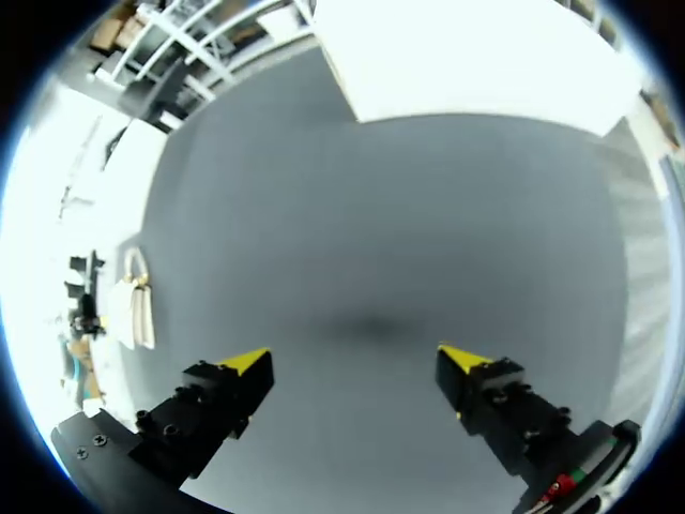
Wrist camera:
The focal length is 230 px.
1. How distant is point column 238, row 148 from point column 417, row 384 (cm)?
39.8
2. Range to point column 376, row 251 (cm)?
20.9
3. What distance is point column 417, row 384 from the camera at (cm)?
18.2
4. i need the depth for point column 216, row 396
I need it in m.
0.059
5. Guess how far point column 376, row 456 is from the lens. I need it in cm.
18.0
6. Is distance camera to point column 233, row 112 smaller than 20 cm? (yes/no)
No.
